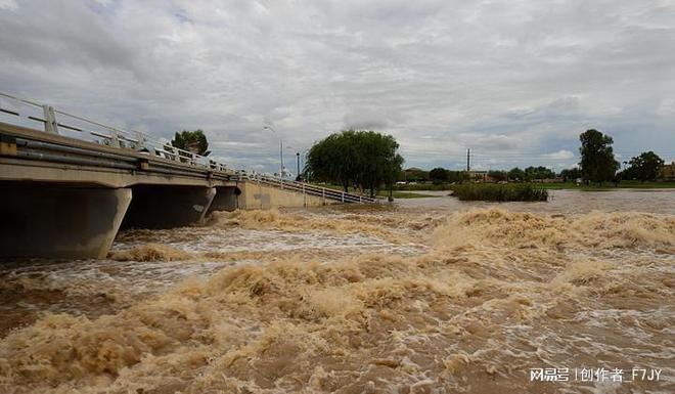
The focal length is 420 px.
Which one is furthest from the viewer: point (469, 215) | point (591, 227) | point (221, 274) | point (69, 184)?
point (469, 215)

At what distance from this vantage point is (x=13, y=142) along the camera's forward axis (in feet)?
29.5

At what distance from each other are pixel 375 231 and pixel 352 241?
3.41 metres

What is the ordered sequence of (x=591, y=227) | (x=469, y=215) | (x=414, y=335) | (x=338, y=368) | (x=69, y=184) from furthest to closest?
(x=469, y=215)
(x=591, y=227)
(x=69, y=184)
(x=414, y=335)
(x=338, y=368)

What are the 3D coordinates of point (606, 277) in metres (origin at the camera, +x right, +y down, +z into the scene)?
(6.16, 1.85, 9.52)

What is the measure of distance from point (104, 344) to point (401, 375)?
380cm

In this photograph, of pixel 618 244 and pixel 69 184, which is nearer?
pixel 69 184

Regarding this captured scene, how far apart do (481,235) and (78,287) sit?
13763 millimetres

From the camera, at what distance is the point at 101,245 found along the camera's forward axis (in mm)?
13016

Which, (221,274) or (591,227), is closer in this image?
(221,274)

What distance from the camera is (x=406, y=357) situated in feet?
17.5

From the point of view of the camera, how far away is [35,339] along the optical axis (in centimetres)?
578

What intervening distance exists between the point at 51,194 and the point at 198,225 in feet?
40.7

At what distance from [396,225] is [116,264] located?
639 inches

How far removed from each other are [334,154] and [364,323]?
45423mm

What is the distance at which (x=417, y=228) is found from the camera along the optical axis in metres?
23.3

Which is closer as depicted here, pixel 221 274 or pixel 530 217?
pixel 221 274

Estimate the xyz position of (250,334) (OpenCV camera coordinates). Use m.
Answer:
(-1.30, 2.04, 6.20)

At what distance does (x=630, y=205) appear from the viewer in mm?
35688

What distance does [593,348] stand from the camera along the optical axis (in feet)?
18.6

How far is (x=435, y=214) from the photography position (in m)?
30.0

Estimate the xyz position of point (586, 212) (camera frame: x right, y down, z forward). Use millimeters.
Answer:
(17740, 1093, 29641)

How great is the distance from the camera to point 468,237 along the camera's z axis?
1655cm
